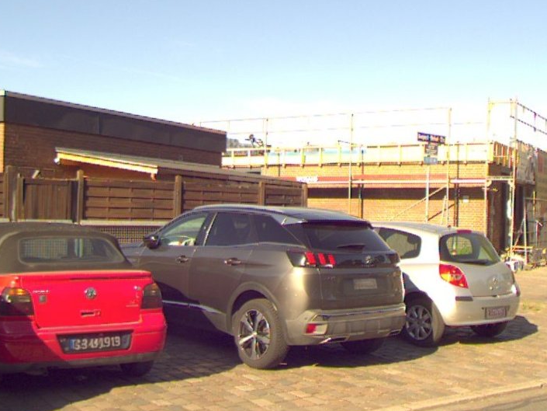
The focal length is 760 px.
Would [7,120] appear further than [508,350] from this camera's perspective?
Yes

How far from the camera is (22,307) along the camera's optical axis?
6194 mm

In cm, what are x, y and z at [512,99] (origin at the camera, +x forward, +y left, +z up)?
(2090, -645, 276)

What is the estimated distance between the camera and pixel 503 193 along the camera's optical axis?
2369 cm

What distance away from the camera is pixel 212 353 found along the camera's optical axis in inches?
323

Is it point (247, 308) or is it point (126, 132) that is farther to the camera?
point (126, 132)

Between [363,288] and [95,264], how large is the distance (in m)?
2.87

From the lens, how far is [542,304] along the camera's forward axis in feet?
44.2

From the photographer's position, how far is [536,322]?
37.6ft

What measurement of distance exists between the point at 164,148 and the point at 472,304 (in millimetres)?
11317

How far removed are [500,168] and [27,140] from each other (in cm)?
1558

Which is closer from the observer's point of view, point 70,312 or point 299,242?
point 70,312

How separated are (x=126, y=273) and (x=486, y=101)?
16.2m

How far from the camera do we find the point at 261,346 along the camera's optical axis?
7.92 meters

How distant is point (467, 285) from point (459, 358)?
1.14m

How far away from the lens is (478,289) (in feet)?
31.6

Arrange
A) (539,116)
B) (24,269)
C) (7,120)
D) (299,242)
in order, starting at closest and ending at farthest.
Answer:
(24,269), (299,242), (7,120), (539,116)

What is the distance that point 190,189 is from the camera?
46.1 ft

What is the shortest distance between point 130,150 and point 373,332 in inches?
413

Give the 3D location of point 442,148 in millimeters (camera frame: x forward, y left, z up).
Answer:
(22008, -4830, 1574)

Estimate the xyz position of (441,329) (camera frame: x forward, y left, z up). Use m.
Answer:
(10.34, -2.25, -1.61)

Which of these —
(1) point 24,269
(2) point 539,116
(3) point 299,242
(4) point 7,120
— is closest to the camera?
(1) point 24,269

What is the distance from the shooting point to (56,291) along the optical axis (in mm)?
6281
